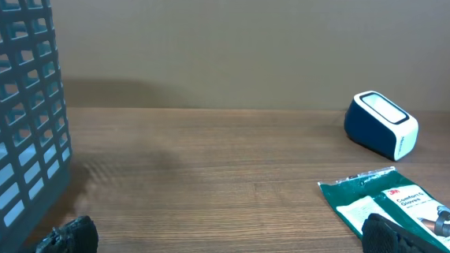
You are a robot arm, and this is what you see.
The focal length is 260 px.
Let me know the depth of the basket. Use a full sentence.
In this image, the depth of the basket is roughly 24.9 centimetres.

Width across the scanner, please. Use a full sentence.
The scanner is roughly 13.1 centimetres across.

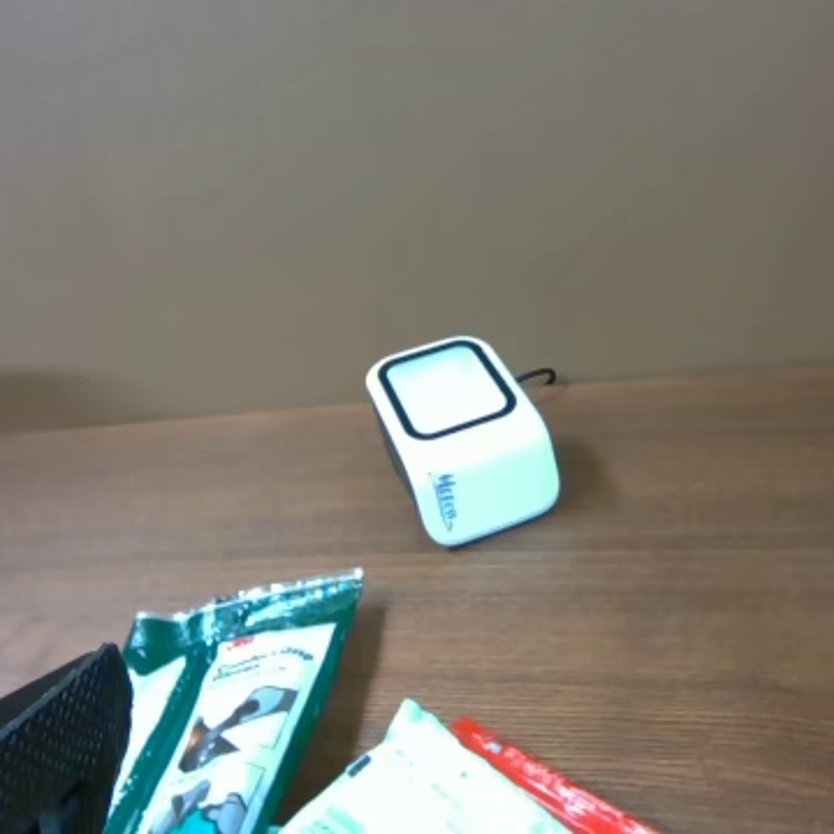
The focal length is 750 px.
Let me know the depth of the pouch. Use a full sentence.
In this image, the depth of the pouch is roughly 27.3 centimetres.

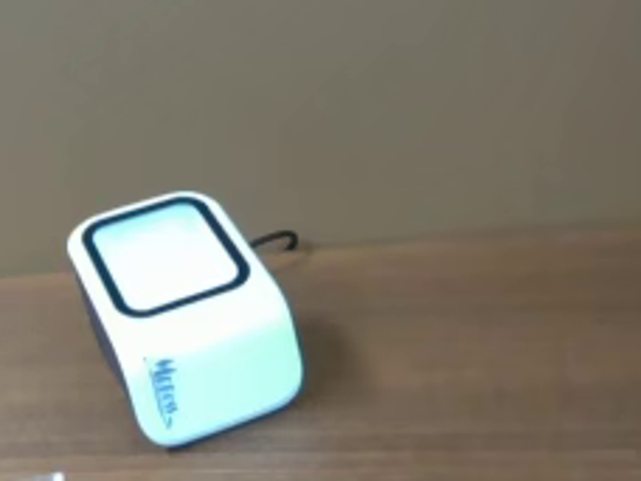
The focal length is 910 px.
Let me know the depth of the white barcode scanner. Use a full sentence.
In this image, the depth of the white barcode scanner is roughly 44.2 centimetres.

